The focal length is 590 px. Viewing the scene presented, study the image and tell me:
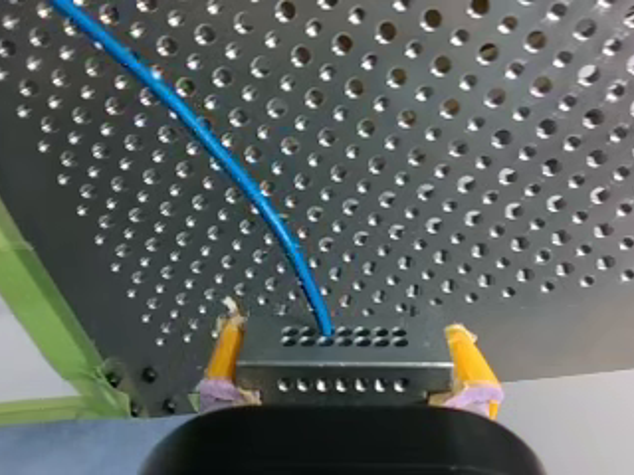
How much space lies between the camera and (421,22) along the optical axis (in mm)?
259

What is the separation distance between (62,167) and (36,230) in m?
0.05

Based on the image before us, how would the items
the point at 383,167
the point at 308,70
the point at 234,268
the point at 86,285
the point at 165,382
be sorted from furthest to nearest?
the point at 165,382
the point at 86,285
the point at 234,268
the point at 383,167
the point at 308,70

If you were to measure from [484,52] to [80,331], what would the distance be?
30.3cm

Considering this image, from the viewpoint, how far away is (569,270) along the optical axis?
31.1cm

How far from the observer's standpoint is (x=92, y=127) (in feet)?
1.03

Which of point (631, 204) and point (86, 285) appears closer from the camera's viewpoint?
point (631, 204)

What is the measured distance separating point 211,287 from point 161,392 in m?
0.11

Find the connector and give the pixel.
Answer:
(341,347)

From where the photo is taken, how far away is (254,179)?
0.31m

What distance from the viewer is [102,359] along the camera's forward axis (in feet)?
1.34

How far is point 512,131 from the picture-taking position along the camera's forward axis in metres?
0.28

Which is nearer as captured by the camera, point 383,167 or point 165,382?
point 383,167

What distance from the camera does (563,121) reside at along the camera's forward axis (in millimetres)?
270

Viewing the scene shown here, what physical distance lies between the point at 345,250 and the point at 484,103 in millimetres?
107

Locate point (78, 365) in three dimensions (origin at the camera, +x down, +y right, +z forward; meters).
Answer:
(0.088, -0.165, 0.417)

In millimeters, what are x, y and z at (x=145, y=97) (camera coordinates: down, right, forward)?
(-69, -85, 302)

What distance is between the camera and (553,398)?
367mm
